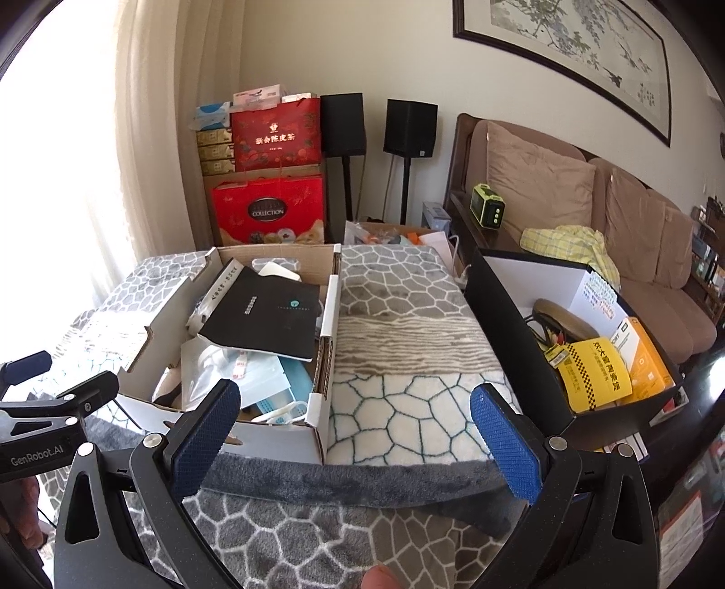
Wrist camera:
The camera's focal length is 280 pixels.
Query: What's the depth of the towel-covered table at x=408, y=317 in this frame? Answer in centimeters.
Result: Somewhere near 33.3 cm.
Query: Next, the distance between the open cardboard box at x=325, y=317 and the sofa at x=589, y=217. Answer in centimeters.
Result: The distance is about 120.9 cm.
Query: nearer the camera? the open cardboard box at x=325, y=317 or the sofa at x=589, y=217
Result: The open cardboard box sits closer.
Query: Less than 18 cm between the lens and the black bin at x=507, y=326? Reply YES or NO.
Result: NO.
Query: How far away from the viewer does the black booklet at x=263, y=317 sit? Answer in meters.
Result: It's about 0.261 m away.
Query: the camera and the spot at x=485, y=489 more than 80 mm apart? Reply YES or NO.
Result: YES.
